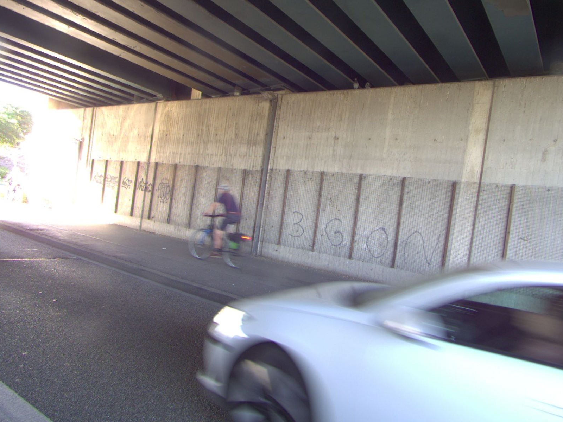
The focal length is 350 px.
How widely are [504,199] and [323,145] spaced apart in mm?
4320

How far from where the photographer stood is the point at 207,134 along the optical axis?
37.6 ft

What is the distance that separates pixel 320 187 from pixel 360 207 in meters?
1.23

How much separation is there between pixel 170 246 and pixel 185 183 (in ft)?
8.68

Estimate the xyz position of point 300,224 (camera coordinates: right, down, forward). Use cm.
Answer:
(52, 35, 920)

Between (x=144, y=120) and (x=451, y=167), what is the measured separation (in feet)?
36.0

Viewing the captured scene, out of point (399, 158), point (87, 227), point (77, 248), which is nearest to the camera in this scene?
point (399, 158)

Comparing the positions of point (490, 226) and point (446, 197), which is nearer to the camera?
point (490, 226)

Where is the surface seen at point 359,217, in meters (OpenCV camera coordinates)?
(1.89, 0.14, 8.27)

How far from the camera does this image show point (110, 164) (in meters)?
14.6

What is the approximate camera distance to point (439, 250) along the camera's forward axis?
284 inches

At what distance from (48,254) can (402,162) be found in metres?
8.10

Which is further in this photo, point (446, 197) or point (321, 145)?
point (321, 145)

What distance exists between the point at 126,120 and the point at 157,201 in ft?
12.2

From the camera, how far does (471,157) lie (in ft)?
23.1

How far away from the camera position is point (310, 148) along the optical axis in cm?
921

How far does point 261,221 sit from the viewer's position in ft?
32.8

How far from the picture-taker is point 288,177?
9.48 meters

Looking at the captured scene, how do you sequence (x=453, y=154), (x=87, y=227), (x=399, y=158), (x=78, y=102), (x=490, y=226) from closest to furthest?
1. (x=490, y=226)
2. (x=453, y=154)
3. (x=399, y=158)
4. (x=87, y=227)
5. (x=78, y=102)

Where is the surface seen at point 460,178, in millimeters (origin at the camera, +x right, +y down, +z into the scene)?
(3759, -648, 7080)

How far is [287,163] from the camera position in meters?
9.57

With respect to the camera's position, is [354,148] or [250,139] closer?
[354,148]

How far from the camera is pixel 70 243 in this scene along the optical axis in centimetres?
894
